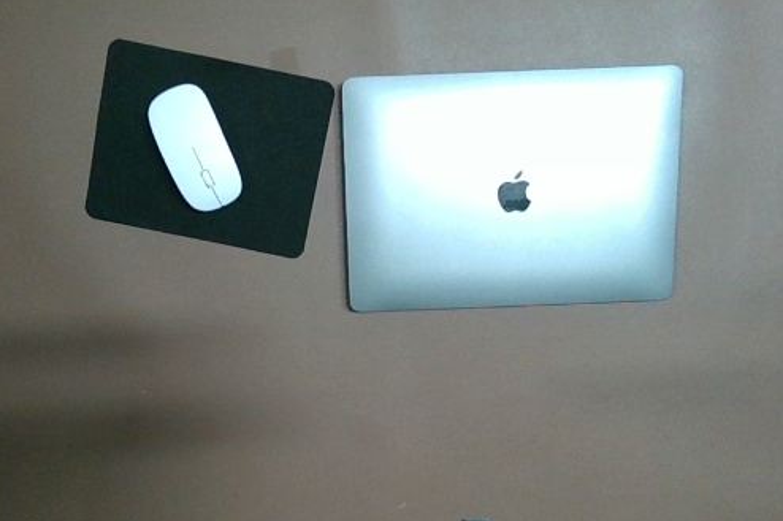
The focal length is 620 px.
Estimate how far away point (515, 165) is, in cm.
55.3
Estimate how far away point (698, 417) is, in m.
0.594
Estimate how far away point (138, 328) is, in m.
0.586
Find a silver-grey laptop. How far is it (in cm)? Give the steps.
Location: (512, 187)
Edges: (347, 194), (676, 182)
Apparent size = √((676 - 347)² + (194 - 182)²) = 329 px
True size ≈ 30.0 cm
Depth = focal length · true size / apparent size = 620 · 30.0 / 329 = 56.5 cm
